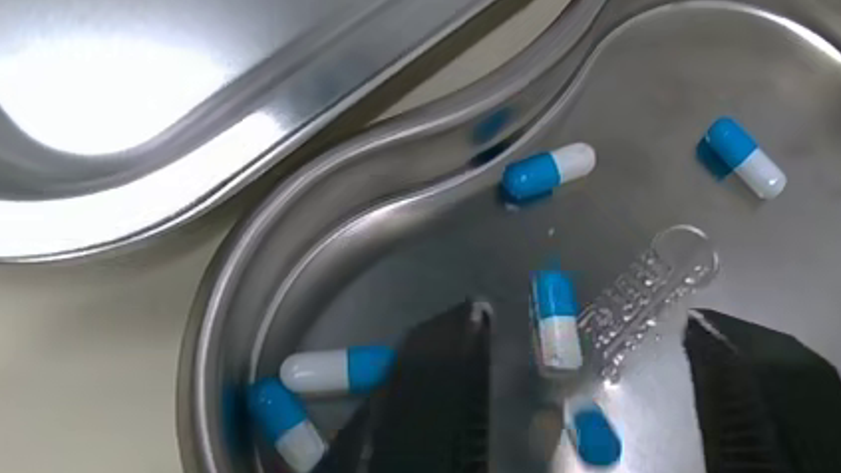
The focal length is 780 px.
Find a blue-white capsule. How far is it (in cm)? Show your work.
Pixel: (730, 140)
Edges: (712, 124), (779, 192)
Size in the image = √((779 − 712)² + (192 − 124)²) = 95 px
Actual size ≈ 2.2 cm
Distance = focal length × actual size / size in the image = 780 × 2.2 / 95 = 18.1 cm
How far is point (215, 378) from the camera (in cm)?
12.9
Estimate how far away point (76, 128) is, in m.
0.157
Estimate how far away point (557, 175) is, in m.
0.172
